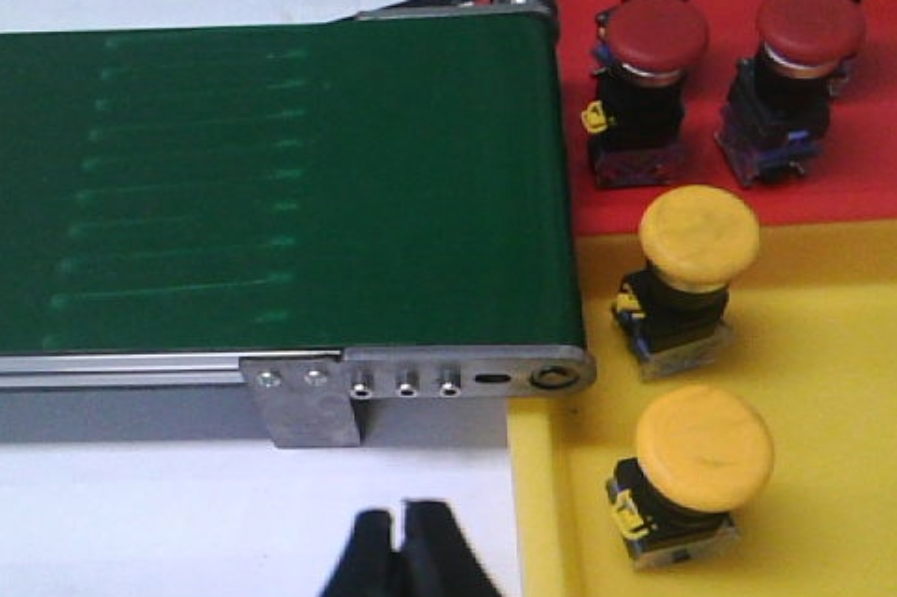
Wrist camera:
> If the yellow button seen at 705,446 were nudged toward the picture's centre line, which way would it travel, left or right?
left
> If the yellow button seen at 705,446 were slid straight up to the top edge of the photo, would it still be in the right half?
yes
